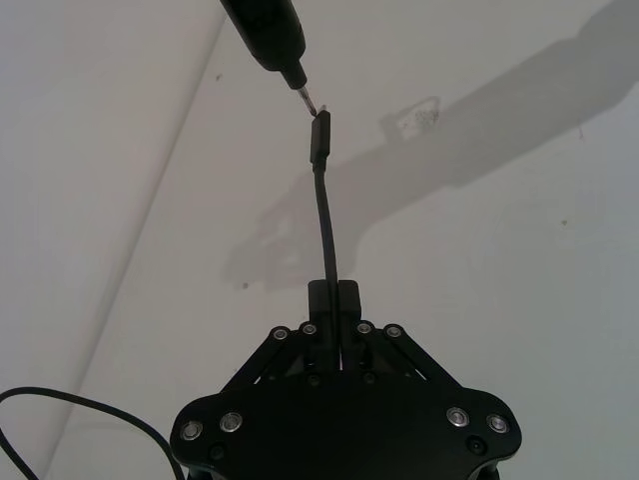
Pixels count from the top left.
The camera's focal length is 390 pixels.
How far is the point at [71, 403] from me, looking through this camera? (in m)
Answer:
It's about 0.33 meters away.
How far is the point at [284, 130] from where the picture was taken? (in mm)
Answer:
It's 369 millimeters away.
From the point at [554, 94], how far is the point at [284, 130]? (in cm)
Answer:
My estimate is 22 centimeters.
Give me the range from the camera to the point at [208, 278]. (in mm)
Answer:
Roughly 312 millimeters.
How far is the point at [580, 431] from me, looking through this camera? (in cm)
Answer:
Close to 17 centimeters.
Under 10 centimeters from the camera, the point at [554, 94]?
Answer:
No.
